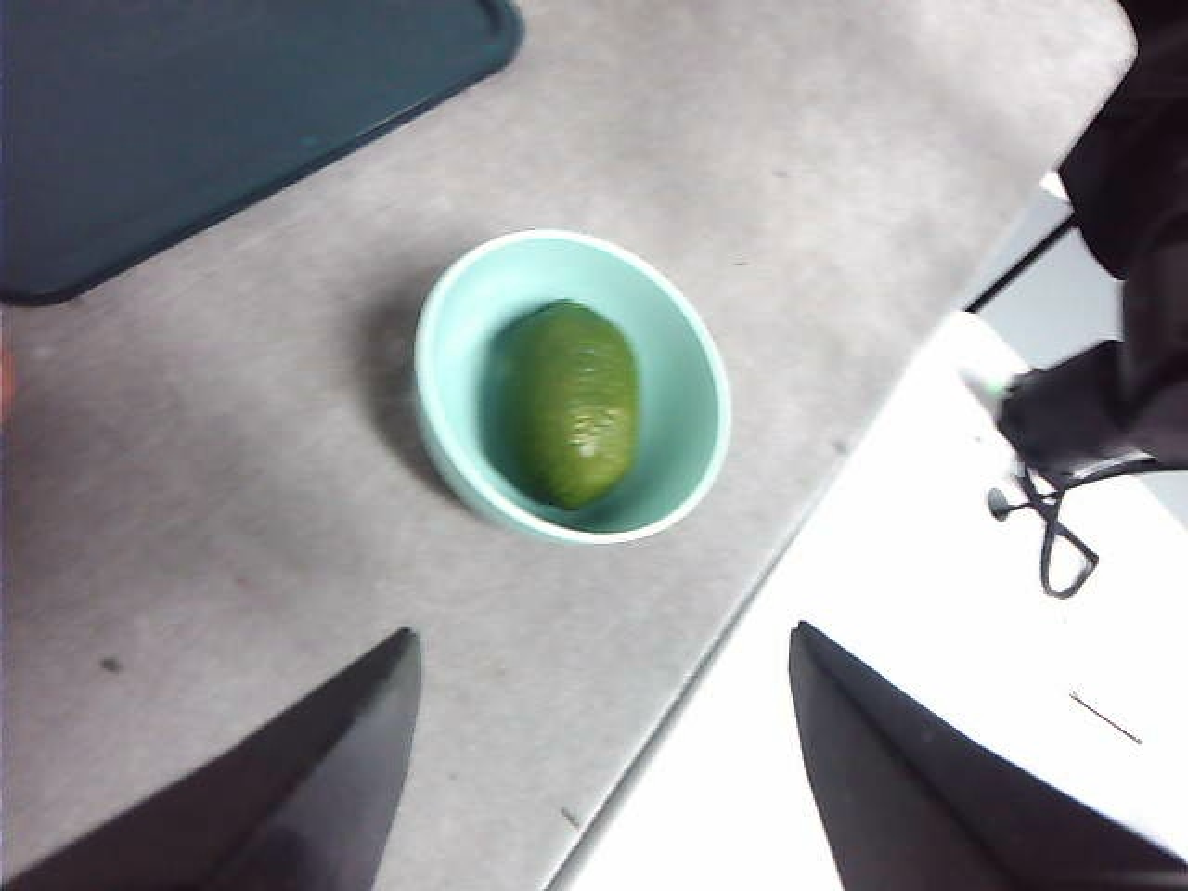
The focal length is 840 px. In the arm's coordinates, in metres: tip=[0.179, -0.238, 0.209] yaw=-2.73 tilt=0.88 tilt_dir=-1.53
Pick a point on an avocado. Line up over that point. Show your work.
Avocado: pixel (570, 401)
Where the gripper would land: (380, 765)
Offset right in the picture ≈ 0.046 m
Offset up in the picture ≈ 0.122 m
Picture right, in the arm's axes = (cos(yaw), sin(yaw)) = (cos(-2.73), sin(-2.73)) = (-0.916, -0.400)
Picture up, in the arm's axes = (-sin(yaw), cos(yaw)) = (0.400, -0.916)
Move = offset right × picture right + offset up × picture up = 0.046 × (-0.916, -0.400) + 0.122 × (0.400, -0.916) = (0.007, -0.130) m
New position = tip + move = (0.179, -0.238) + (0.007, -0.130) = (0.186, -0.368) m
Distance to move = √(0.007² + (-0.130)²) = 0.130 m
Lined up before moving (within 0.02 m)? 0.130 ≥ 0.02, so no
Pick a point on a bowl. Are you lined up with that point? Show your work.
Bowl: pixel (459, 327)
Where the gripper would land: (380, 765)
Offset right in the picture ≈ 0.008 m
Offset up in the picture ≈ 0.161 m
Picture right, in the arm's axes = (cos(yaw), sin(yaw)) = (cos(-2.73), sin(-2.73)) = (-0.916, -0.400)
Picture up, in the arm's axes = (-sin(yaw), cos(yaw)) = (0.400, -0.916)
Move = offset right × picture right + offset up × picture up = 0.008 × (-0.916, -0.400) + 0.161 × (0.400, -0.916) = (0.057, -0.151) m
New position = tip + move = (0.179, -0.238) + (0.057, -0.151) = (0.236, -0.389) m
Distance to move = √(0.057² + (-0.151)²) = 0.161 m
Lined up (within 0.02 m)? 0.161 ≥ 0.02, so no
